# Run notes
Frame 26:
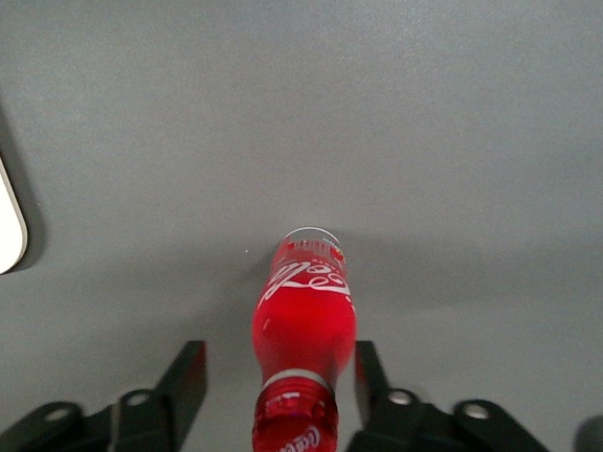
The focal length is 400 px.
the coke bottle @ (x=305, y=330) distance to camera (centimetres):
16
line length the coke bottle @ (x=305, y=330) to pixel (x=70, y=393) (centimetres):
27
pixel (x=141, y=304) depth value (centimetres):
30
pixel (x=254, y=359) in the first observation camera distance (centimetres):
31
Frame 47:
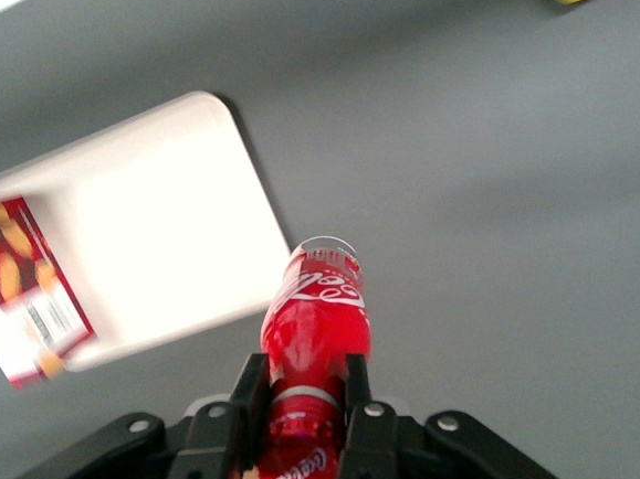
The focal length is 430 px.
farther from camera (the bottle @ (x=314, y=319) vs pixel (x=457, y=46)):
pixel (x=457, y=46)
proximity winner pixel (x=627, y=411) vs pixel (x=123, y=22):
pixel (x=123, y=22)
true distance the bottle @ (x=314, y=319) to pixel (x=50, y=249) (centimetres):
51
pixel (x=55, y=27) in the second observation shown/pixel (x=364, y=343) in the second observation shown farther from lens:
pixel (x=55, y=27) in the second observation shown
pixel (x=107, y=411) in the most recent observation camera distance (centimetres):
60
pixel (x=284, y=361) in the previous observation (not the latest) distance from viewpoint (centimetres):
15
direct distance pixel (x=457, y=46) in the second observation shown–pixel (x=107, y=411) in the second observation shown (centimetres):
65
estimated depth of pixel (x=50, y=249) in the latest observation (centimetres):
54
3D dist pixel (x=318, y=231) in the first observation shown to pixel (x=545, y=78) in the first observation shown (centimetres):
18
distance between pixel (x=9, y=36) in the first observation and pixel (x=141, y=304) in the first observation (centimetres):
21
